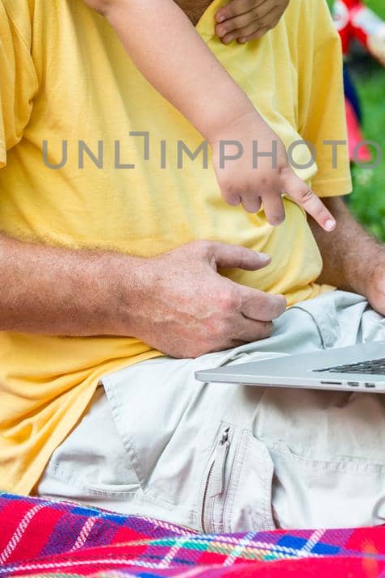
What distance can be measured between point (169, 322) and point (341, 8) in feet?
10.2

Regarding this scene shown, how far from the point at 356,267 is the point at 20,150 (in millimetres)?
768

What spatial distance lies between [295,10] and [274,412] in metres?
0.91

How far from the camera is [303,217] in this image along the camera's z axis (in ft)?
9.64

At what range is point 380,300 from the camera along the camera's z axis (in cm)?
299

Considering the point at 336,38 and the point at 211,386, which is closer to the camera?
the point at 211,386

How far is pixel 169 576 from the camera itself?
2342mm

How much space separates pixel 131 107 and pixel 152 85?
59 millimetres

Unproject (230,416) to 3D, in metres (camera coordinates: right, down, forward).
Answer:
(0.06, 0.21, 2.55)

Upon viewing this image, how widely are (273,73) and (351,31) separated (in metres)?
2.59

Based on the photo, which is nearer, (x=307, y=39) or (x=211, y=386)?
(x=211, y=386)

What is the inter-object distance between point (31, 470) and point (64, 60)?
0.73m

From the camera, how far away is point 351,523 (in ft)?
8.36

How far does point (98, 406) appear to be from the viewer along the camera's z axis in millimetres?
2637

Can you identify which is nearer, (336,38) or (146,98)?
(146,98)

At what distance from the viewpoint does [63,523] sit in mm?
2691

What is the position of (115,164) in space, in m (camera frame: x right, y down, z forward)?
(-0.14, -0.22, 2.66)

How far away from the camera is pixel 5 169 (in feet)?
8.77

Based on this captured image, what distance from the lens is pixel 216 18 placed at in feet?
9.25

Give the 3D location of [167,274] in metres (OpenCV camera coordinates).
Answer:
(-0.04, -0.02, 2.57)

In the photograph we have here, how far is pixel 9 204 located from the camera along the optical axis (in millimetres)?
2683
